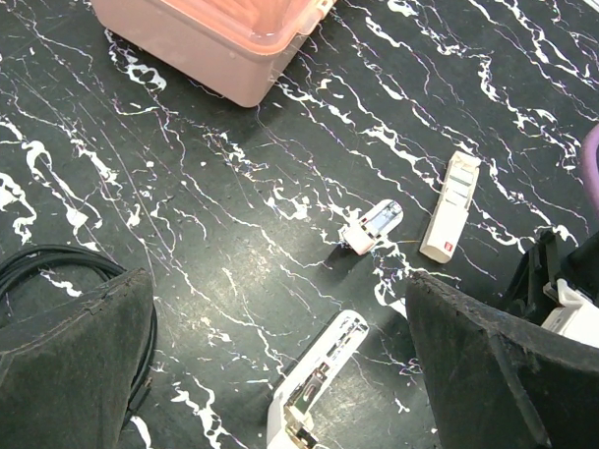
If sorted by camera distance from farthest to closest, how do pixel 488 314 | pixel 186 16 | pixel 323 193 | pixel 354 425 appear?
pixel 323 193 > pixel 354 425 > pixel 186 16 > pixel 488 314

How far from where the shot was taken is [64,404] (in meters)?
0.09

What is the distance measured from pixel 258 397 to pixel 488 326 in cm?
29.0

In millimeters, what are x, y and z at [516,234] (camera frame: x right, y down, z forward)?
(228, 10, 452)

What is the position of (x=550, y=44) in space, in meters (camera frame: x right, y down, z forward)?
(0.324, -0.233, 0.557)

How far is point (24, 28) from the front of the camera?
40.7 centimetres

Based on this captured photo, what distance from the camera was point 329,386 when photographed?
36.3cm

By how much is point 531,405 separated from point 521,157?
473mm

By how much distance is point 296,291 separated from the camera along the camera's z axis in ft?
1.25

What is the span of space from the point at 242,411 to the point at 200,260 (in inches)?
5.12

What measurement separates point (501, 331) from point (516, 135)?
47.3 centimetres

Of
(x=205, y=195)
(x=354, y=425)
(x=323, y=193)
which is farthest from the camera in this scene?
(x=323, y=193)

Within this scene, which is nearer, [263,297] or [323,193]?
[263,297]

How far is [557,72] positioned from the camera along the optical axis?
544 mm

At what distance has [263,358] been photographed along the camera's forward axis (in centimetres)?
35.7

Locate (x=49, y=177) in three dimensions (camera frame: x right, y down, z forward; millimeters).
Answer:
(-222, -42, 367)

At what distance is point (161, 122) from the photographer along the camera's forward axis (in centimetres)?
40.6

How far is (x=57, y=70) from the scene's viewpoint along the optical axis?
40.0 centimetres

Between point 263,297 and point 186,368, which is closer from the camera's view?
point 186,368

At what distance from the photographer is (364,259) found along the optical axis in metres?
0.41

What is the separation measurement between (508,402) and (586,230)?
1.572 feet

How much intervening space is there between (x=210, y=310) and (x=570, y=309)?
261 millimetres

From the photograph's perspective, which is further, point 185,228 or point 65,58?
point 65,58
